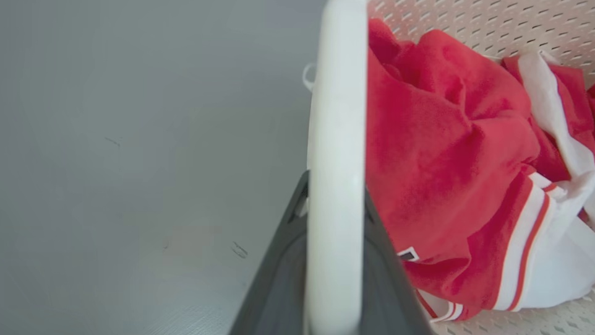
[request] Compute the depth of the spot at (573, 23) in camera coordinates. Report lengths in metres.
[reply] Around 0.176 m.
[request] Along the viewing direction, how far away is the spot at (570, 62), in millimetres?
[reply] Around 200 mm.
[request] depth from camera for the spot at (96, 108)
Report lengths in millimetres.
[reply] Its depth is about 295 mm.
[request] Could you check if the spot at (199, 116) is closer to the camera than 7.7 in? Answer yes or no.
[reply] No
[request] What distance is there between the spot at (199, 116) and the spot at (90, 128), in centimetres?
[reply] Approximately 10.2 cm.
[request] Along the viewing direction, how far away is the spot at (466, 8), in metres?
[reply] 0.179 m, roughly.
